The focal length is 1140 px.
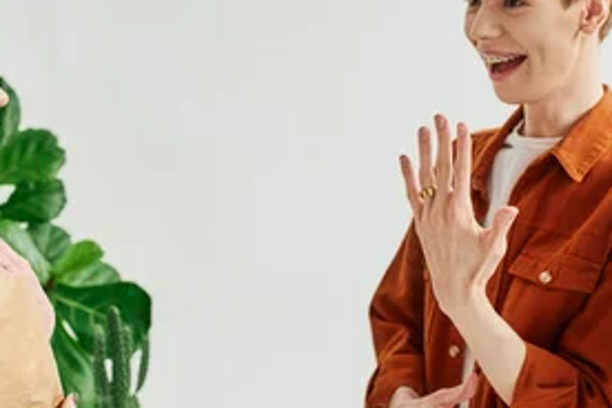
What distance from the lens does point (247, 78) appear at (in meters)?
3.51

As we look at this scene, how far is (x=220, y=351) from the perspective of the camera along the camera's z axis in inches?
141

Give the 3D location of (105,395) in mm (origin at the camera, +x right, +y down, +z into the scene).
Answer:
(-403, 385, 2281)

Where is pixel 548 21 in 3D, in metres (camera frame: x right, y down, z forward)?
(0.37, -0.28, 1.76)

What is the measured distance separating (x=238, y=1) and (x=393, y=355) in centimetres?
182

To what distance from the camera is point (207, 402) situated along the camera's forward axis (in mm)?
3596

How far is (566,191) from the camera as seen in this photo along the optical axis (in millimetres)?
1749

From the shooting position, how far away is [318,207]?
3.55 meters

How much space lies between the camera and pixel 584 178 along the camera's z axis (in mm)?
1740

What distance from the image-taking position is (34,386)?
4.73ft

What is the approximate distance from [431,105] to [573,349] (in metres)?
1.92

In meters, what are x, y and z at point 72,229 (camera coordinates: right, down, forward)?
(-0.72, 0.08, 3.51)

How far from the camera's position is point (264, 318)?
3.57 meters

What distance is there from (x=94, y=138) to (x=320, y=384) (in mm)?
1045

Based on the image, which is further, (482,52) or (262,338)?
(262,338)

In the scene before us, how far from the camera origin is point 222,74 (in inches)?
138

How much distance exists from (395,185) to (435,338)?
1.69 meters

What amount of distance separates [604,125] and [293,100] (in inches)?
72.4

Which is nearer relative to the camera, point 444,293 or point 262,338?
point 444,293

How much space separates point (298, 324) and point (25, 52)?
119cm
